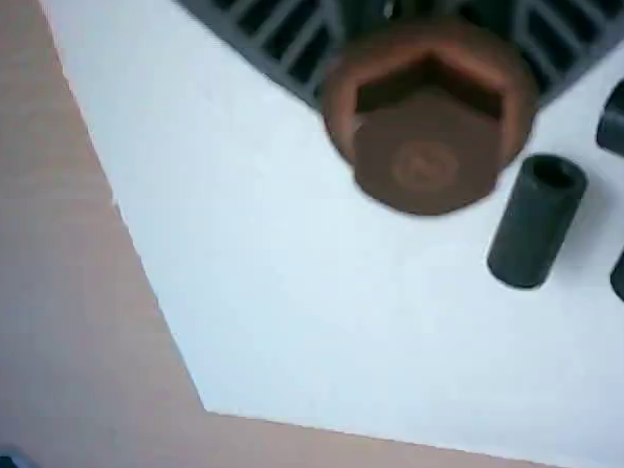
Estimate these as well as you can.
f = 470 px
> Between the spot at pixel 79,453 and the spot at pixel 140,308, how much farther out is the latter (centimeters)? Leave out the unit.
3.5
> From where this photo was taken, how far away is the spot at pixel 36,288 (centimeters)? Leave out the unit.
21.9
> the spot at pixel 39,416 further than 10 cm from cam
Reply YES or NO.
YES.
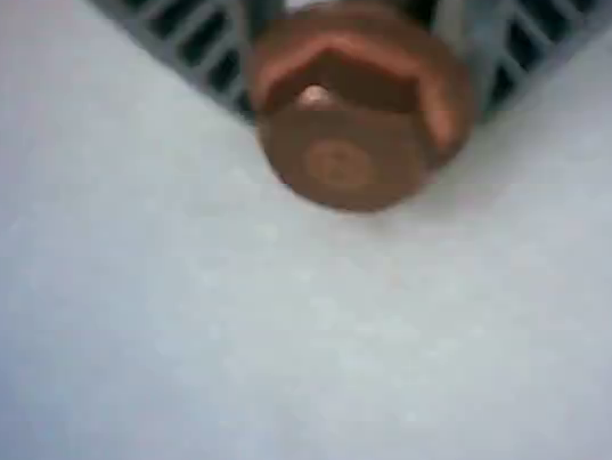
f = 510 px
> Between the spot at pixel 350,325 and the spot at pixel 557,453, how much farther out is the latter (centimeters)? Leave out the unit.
3.8
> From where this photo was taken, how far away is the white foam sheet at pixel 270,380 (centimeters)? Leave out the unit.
17.6
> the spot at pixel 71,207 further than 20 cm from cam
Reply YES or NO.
NO.
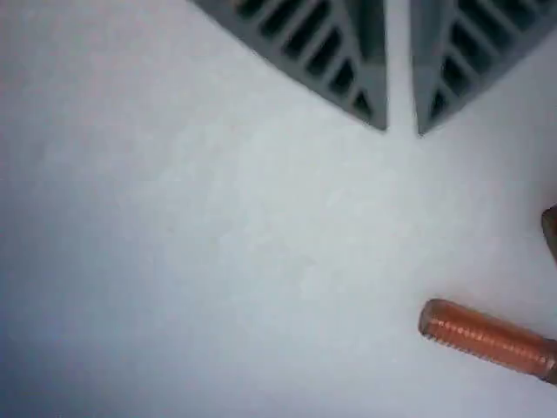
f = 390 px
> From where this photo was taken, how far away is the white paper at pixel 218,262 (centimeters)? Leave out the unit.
18.9
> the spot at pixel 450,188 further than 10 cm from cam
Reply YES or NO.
YES.
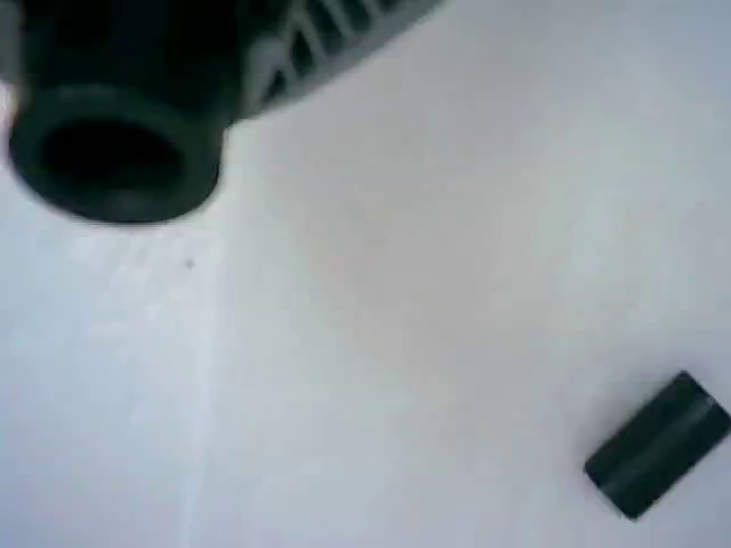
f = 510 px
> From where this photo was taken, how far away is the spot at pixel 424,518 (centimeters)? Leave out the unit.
21.6
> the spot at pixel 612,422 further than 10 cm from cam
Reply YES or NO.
YES.
